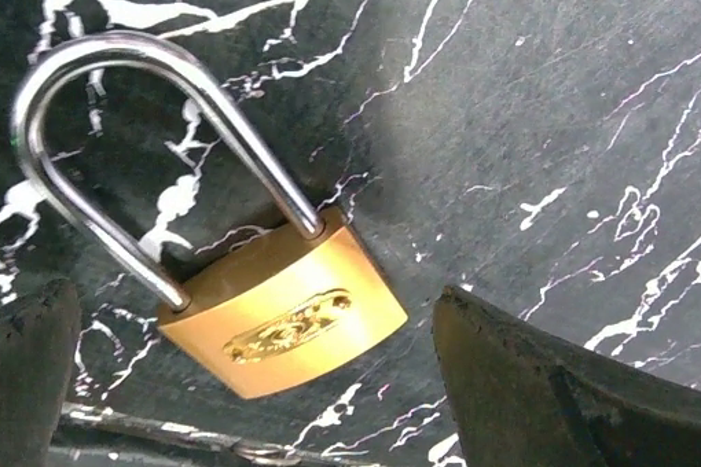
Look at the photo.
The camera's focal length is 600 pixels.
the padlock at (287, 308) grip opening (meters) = 0.05
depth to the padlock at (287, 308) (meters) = 0.15
